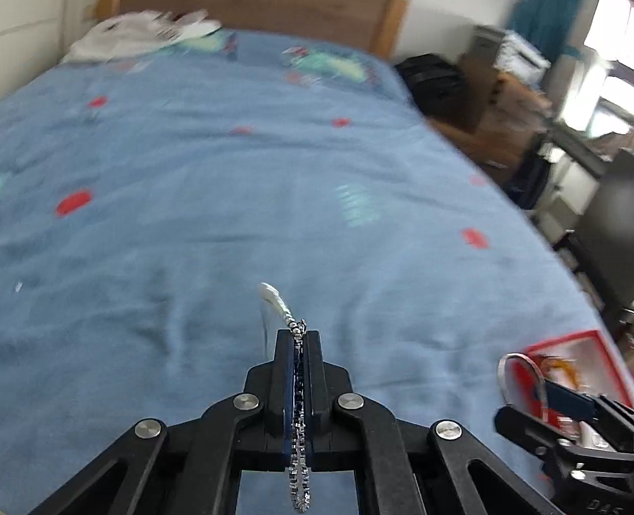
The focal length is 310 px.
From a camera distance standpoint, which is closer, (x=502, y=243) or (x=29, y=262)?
(x=29, y=262)

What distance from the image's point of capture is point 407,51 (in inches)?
55.96

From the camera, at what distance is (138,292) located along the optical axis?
22.7 cm

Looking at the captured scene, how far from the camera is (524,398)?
0.250 metres

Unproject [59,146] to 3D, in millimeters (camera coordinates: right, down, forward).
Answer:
(-391, -173, 339)

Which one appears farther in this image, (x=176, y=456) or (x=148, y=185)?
(x=148, y=185)

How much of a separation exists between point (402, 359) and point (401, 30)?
174.7 cm

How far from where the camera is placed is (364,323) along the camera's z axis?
0.891 ft

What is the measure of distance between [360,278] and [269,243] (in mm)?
98

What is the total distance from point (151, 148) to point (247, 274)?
268mm

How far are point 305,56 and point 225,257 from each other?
106.4 cm

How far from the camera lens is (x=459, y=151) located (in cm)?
152.8

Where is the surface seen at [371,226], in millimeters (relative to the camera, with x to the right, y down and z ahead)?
(68, -39, 389)

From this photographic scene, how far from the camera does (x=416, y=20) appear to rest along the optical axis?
4.252 feet

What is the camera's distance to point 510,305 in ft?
1.158

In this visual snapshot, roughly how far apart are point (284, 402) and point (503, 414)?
0.457 feet

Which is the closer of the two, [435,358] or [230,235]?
[435,358]

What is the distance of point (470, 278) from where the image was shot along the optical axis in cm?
37.1

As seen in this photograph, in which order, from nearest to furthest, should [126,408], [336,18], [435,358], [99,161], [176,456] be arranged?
[176,456], [126,408], [435,358], [99,161], [336,18]

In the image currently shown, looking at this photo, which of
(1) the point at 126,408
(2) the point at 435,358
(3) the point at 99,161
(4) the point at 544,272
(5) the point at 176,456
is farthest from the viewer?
(4) the point at 544,272

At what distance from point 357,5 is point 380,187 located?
1360 mm

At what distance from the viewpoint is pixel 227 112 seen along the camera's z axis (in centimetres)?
54.7

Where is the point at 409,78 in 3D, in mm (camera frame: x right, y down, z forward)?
(482, -904, 1366)
